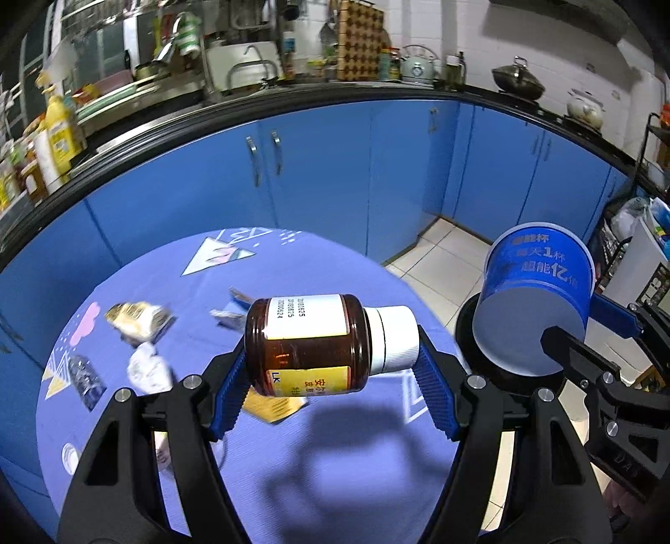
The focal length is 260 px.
**The brown bottle located at (310, 343) or the surface at (423, 145): which one is farther away from the camera?**
The surface at (423, 145).

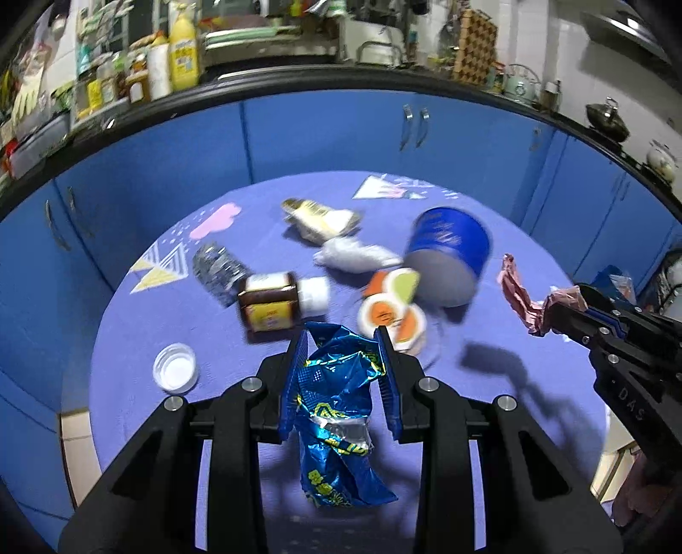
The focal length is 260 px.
**The surface at (280, 435) or the surface at (257, 315): which one is farther away from the camera?**
The surface at (257, 315).

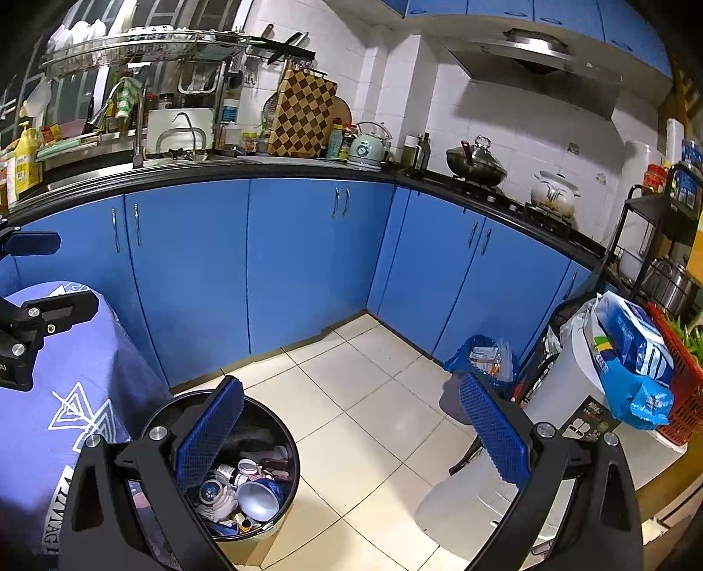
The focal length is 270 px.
**The surface at (224, 266) or the surface at (400, 433): which one is farther away from the camera?**
The surface at (400, 433).

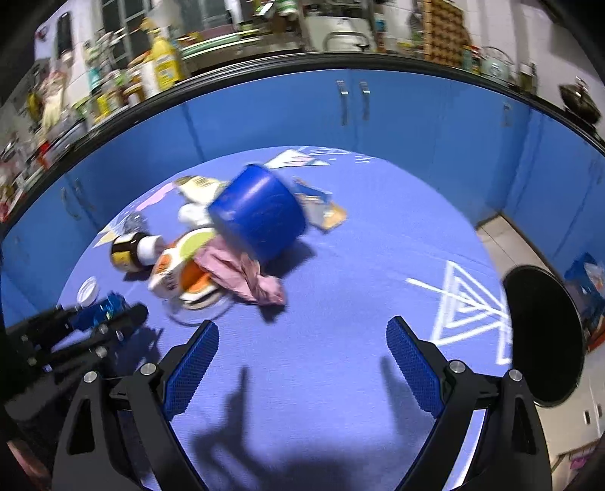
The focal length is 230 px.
**The blue tub located at (259, 217) or the surface at (361, 127): which one is farther away from the camera?**
The surface at (361, 127).

